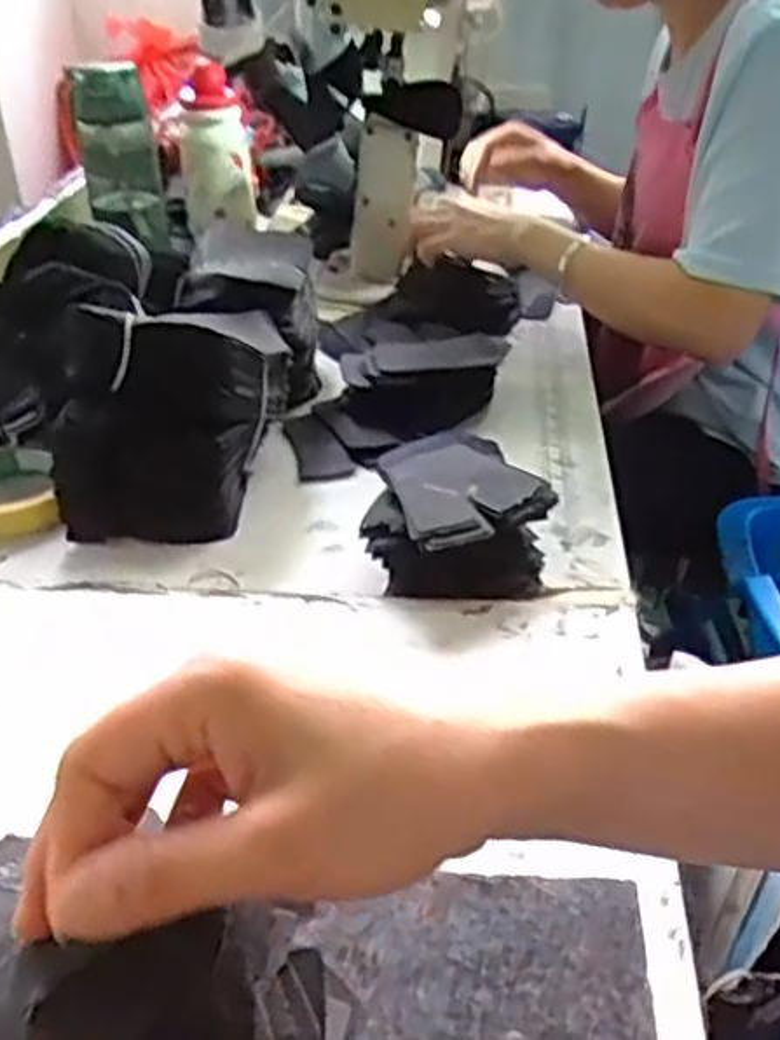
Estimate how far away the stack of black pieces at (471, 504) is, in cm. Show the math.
Endpoints: (369, 508), (553, 508)
Actual size ≈ 11.7 cm
Apparent size = 553 − 369 = 184 px
Focal length ≈ 1010 px
Depth = focal length × actual size / apparent size = 1010 × 11.7 / 184 = 64.2 cm
